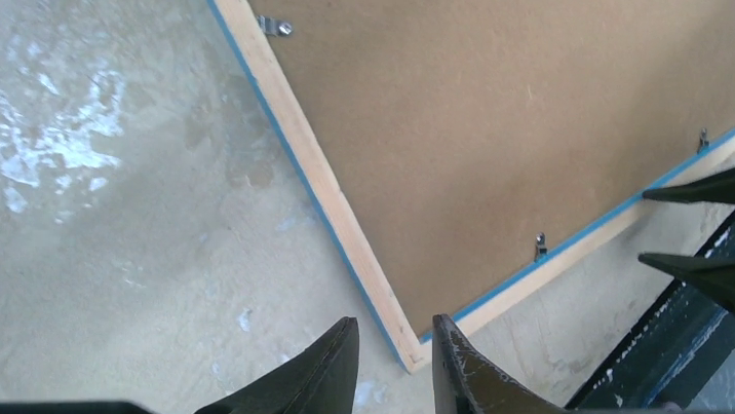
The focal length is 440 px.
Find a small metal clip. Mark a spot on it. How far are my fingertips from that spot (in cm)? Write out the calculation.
Where the fingertips would meet: pixel (396, 325), depth ≈ 14.8 cm
Small metal clip: pixel (275, 28), depth ≈ 22.8 cm
Forward = object depth - fingertip depth = 22.8 - 14.8 = 8.0 cm
Right of the fingertips ≈ -6.7 cm
Down from the fingertips ≈ -14.1 cm
Distance = √(forward² + right² + down²) = √(8.0² + (-6.7)² + (-14.1)²) = 17.5 cm
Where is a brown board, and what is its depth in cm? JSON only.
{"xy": [501, 113], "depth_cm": 28.8}
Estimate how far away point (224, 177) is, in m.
0.231
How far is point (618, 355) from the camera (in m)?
0.380
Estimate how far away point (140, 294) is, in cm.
22.6
